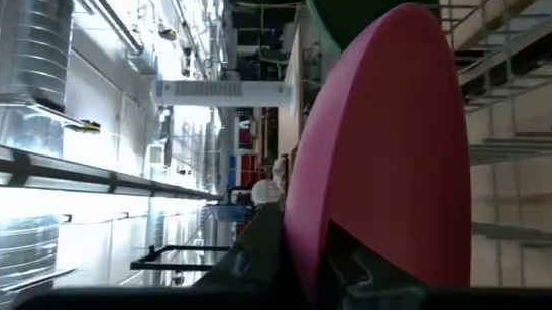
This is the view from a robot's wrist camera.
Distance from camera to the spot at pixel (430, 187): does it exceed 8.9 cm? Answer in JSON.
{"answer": true}
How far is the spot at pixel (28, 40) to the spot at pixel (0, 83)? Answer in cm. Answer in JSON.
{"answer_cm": 35}
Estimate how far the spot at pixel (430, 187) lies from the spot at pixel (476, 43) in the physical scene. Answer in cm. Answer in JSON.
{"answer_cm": 39}
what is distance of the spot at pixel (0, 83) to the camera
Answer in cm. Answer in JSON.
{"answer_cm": 209}
